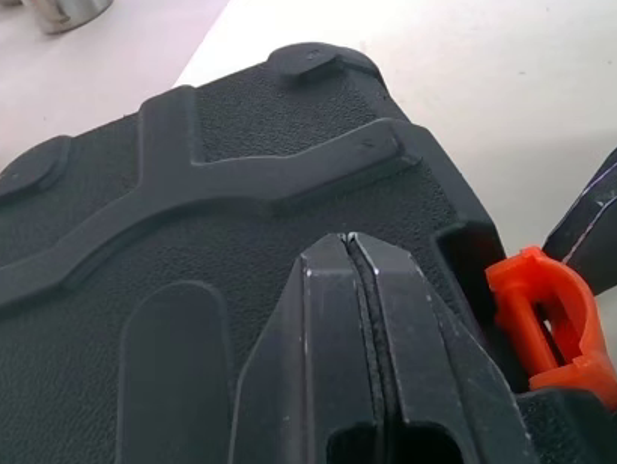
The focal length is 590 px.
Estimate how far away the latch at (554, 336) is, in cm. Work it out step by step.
Physical size ≈ 1.5 cm
Opposite edges: (518, 355), (597, 315)
Apparent size = √((597 - 518)² + (355 - 315)²) = 89 px
Distance from the camera = focal length × physical size / apparent size = 590 × 1.5 / 89 = 9.9 cm
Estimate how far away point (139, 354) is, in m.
0.134
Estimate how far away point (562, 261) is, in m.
0.121
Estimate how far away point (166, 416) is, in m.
0.120
